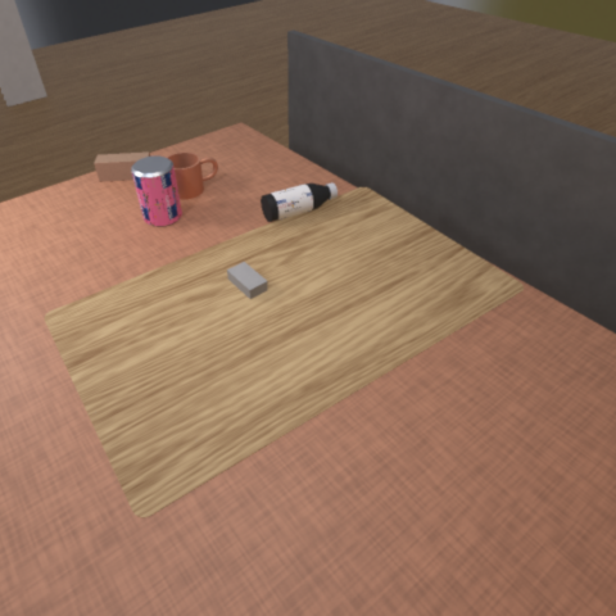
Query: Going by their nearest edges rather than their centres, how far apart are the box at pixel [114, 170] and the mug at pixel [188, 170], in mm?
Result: 60 millimetres
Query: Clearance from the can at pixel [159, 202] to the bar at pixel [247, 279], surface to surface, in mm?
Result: 198 millimetres
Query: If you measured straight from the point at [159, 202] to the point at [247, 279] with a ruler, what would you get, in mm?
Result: 243 millimetres
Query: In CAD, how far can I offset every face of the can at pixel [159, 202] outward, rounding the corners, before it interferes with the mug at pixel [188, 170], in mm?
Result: 30 millimetres
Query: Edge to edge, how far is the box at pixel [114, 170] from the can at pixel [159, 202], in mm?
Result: 119 millimetres
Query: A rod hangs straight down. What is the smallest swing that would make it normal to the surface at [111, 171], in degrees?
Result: 90°
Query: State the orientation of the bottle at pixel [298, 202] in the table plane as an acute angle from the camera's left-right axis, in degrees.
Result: 27°
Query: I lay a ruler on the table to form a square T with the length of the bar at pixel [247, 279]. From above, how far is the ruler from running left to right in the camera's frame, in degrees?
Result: 41°
